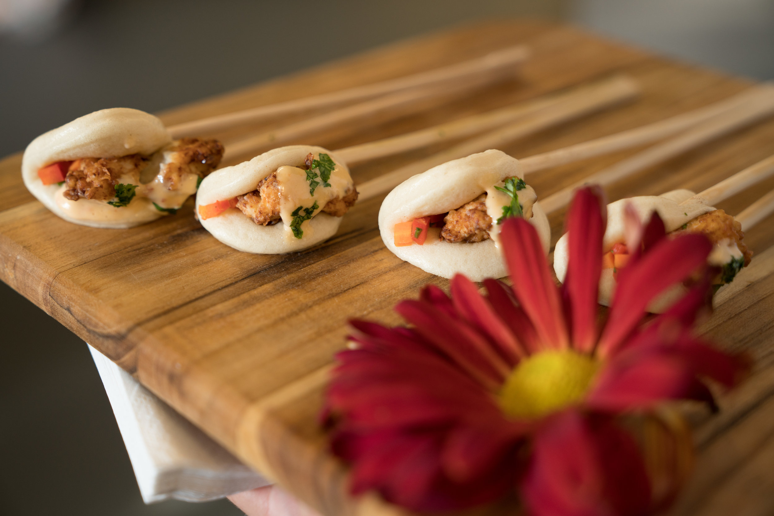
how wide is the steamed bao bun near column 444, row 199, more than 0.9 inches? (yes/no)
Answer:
yes
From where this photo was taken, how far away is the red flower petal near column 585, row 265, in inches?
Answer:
11 inches
